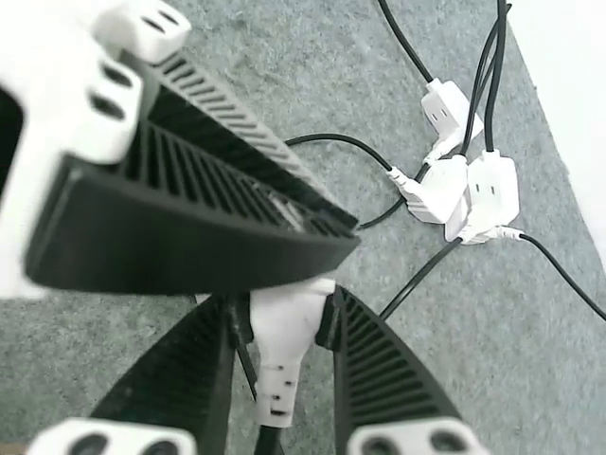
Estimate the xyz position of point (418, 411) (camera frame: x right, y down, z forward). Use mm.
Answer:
(22, 35, 80)

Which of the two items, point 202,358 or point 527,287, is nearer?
point 202,358

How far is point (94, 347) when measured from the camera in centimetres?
22.5

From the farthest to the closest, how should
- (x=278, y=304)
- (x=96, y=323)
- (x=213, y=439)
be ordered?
1. (x=96, y=323)
2. (x=278, y=304)
3. (x=213, y=439)

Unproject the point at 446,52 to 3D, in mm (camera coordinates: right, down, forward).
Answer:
(134, -153, 390)

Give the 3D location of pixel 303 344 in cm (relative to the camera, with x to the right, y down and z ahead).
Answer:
(0.1, 3.4, 11.8)

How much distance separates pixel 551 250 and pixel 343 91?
262 mm

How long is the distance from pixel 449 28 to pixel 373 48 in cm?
9.9

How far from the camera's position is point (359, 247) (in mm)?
313

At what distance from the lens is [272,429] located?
11.3 cm

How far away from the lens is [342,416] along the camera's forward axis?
0.274ft

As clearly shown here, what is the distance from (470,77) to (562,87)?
0.354 ft

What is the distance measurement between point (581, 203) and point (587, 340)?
13.9 cm

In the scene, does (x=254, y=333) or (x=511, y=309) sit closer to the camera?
(x=254, y=333)

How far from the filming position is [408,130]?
35.4 centimetres

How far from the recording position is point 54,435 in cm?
6.9

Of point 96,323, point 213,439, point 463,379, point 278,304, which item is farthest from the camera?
point 463,379

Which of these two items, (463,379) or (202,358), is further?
(463,379)

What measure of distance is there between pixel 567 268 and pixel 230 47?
37.6 cm

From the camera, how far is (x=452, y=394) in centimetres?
33.0

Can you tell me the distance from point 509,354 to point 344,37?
296mm

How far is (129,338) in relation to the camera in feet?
0.765

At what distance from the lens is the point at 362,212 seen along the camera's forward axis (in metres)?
0.319
